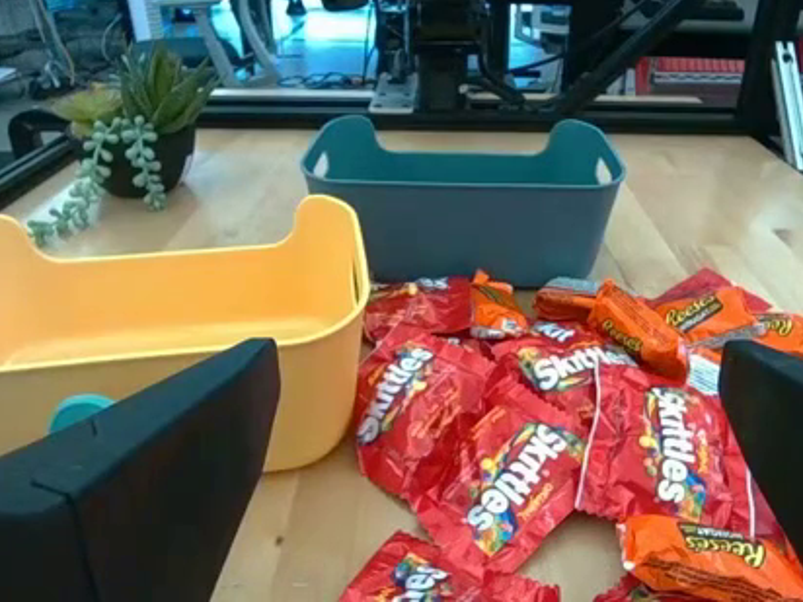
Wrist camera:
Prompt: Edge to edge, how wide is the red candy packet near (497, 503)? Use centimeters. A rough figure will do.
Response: It's about 5 cm across.

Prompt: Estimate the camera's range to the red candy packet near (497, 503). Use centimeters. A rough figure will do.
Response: Close to 25 cm.

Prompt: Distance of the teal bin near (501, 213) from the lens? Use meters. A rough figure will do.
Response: Its depth is about 0.37 m.

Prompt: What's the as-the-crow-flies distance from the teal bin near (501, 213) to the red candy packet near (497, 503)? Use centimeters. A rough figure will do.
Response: ~17 cm

